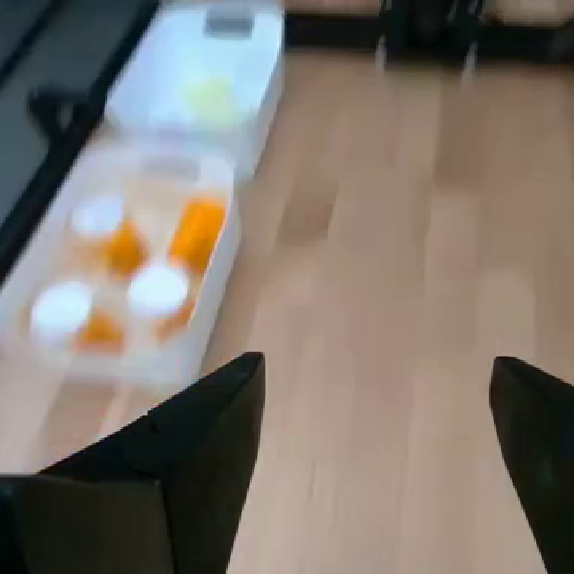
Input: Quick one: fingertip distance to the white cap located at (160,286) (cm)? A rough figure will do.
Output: Around 31 centimeters
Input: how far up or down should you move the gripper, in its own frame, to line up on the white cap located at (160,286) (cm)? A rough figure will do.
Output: 7 centimeters down
